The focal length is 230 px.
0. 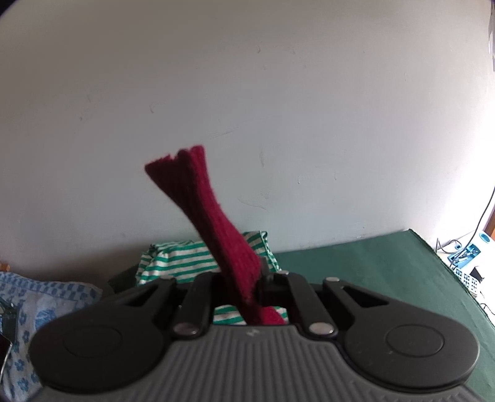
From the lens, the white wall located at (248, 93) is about thirty-three centimetres away.
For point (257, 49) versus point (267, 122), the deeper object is point (267, 122).
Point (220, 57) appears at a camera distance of twenty-nine centimetres.
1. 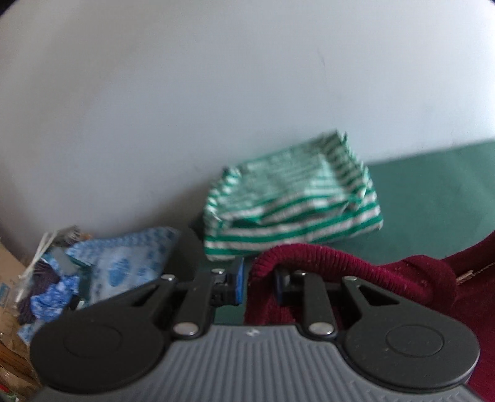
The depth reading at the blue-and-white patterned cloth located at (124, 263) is forty-five centimetres.
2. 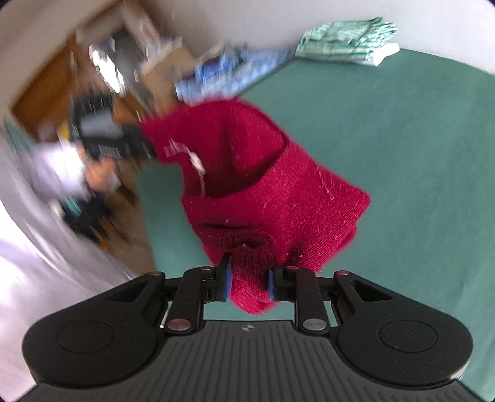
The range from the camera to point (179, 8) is one hundred five centimetres.
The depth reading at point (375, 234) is twenty-one centimetres.
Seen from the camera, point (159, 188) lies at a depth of forty-six centimetres.
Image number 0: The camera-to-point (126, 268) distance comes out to forty-five centimetres.
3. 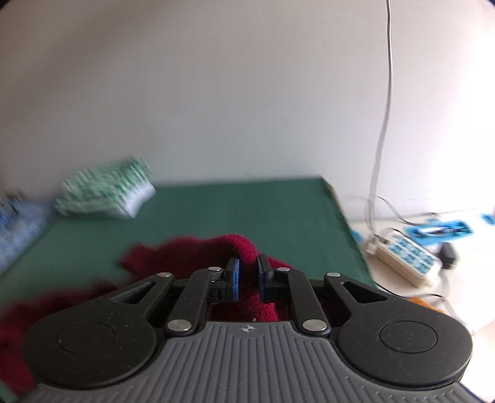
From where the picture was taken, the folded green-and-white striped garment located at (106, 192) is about forty-seven centimetres away.
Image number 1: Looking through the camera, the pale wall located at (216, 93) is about thirty-four centimetres away.
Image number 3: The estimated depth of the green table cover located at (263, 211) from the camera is forty-eight centimetres.
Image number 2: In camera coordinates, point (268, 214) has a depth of thirteen centimetres.
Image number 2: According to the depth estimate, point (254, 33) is eighty-six centimetres from the camera.
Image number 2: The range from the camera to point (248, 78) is seventy centimetres.
